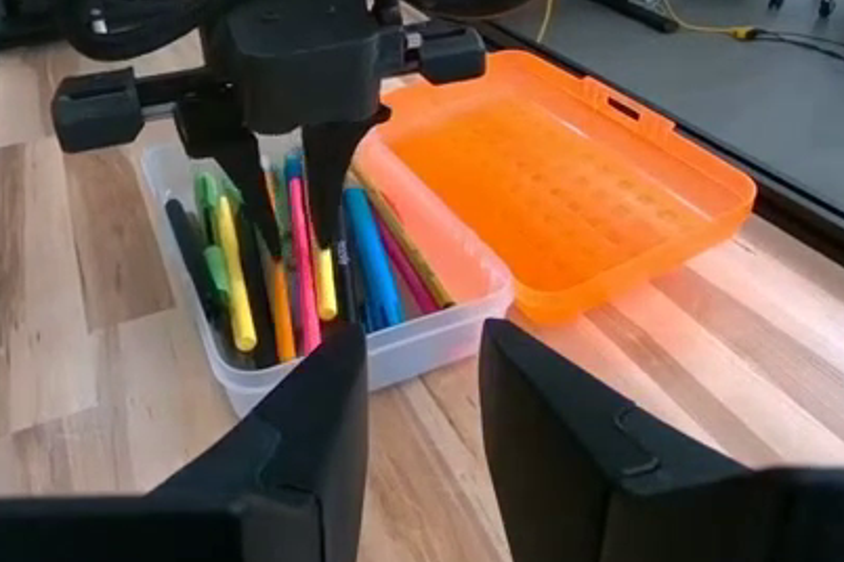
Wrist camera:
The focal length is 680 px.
Is the school supplies at (282, 315) less than 0.09 m from the gripper's fingertips? (Y/N)
N.

need to line the fingers up with the orange lid at (563, 198), which way, left or right?
Compared with the jaws, the orange lid at (563, 198) is off to the right.

how much further forward from fingertips to the orange lid at (563, 198)
Roughly is fine.
Along the tool axis, the orange lid at (563, 198) sits beyond the tool tip by 0.27 m.

